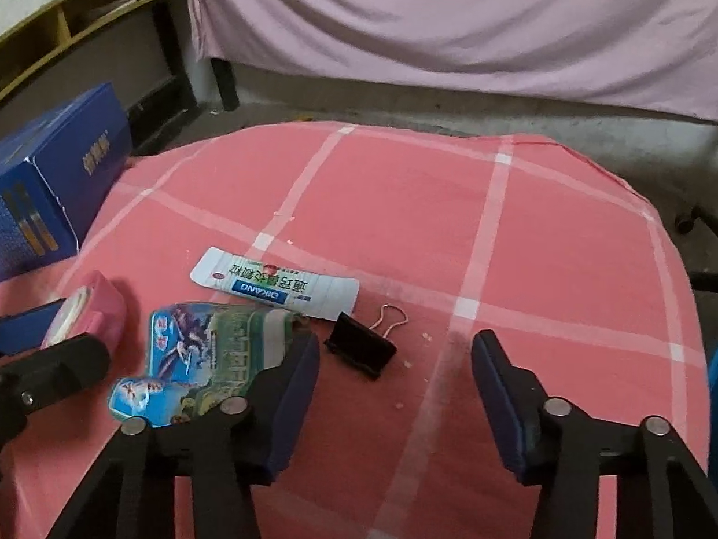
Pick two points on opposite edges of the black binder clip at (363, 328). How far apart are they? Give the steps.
Actual span ≈ 2.5 cm
Edge pixels: (340, 314), (396, 350)
Apparent span = √((396 - 340)² + (350 - 314)²) = 67 px
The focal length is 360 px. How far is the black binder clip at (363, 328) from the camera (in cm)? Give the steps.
Depth = focal length · actual span / apparent span = 360 · 2.5 / 67 = 13.4 cm
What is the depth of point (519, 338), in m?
0.130
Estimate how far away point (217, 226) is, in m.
0.175
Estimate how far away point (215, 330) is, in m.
0.115
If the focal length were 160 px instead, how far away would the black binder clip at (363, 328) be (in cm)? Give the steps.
Depth = focal length · actual span / apparent span = 160 · 2.5 / 67 = 6.0 cm
